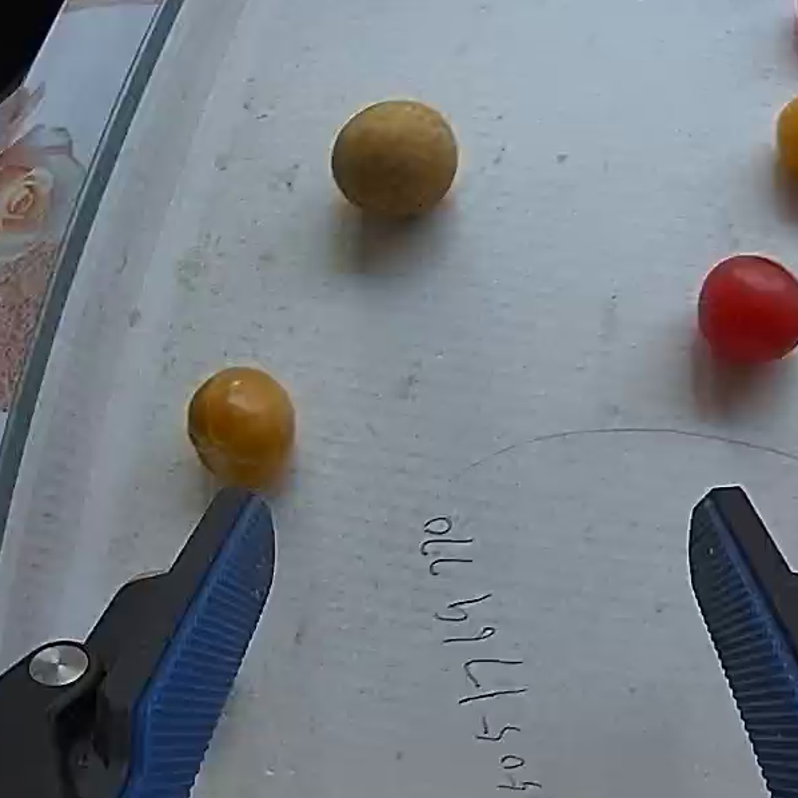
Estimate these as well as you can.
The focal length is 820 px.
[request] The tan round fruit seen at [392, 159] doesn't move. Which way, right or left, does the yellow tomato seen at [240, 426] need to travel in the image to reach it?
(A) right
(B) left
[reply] (A) right
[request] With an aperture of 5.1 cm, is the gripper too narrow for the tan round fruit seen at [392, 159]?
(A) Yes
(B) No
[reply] (B) No
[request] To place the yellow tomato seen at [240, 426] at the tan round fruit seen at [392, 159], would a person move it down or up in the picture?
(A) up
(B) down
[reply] (A) up
